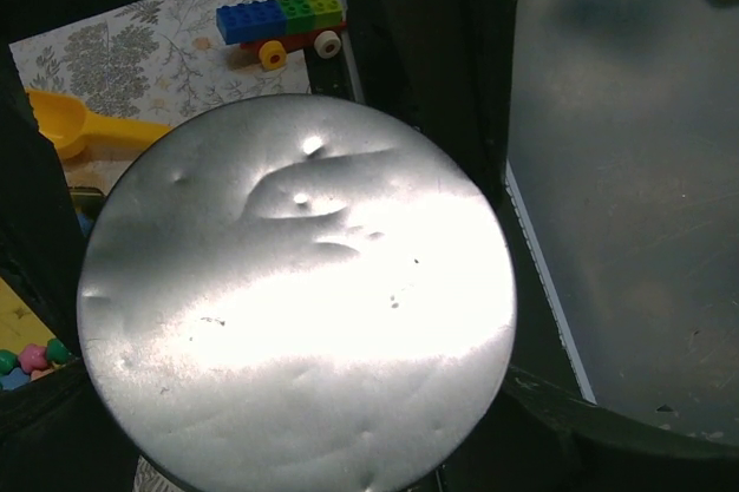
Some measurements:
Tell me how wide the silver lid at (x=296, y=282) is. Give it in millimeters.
81 millimeters
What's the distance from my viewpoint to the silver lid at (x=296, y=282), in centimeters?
9.4 centimeters
